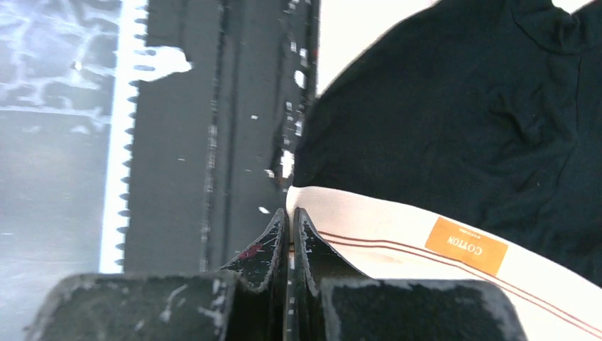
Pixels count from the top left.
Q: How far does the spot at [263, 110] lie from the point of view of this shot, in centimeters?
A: About 21.5 centimeters from the camera.
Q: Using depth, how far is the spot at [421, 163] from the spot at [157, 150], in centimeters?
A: roughly 18.3 centimeters
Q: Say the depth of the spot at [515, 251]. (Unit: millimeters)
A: I'd estimate 214 millimeters.
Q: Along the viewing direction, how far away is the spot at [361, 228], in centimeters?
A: Around 20.5 centimeters.
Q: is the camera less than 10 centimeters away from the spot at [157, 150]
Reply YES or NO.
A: NO
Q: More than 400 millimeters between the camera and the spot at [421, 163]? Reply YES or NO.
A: NO
